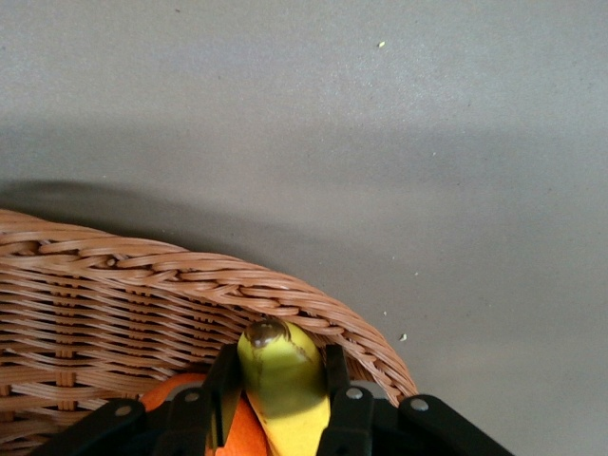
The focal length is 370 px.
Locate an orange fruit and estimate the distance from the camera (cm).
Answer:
(252, 433), 16.8 cm

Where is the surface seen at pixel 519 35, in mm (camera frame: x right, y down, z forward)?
(116, -106, 199)

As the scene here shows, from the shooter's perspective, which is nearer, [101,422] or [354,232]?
[101,422]

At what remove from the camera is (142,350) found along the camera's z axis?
0.633ft

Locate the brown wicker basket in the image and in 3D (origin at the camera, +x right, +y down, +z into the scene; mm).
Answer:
[104,305], at (-101, 38, 183)

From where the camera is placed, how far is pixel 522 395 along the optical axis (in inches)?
11.11

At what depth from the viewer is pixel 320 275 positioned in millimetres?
215

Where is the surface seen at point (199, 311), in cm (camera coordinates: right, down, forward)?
(-5.6, 4.2, 19.0)

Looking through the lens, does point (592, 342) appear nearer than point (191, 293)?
No

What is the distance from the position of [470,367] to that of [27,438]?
28.0 centimetres

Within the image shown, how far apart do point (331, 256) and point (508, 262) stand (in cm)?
12.3

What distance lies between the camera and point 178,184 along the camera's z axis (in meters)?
0.184

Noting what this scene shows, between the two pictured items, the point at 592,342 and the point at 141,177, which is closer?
the point at 141,177

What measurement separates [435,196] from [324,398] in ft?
0.427

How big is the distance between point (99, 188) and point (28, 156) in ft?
0.105

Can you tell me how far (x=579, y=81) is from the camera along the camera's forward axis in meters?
0.215

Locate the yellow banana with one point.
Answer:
(281,374)

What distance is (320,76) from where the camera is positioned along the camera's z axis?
0.602 ft

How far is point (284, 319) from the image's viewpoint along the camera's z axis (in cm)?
15.1

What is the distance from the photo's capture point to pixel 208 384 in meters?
0.125
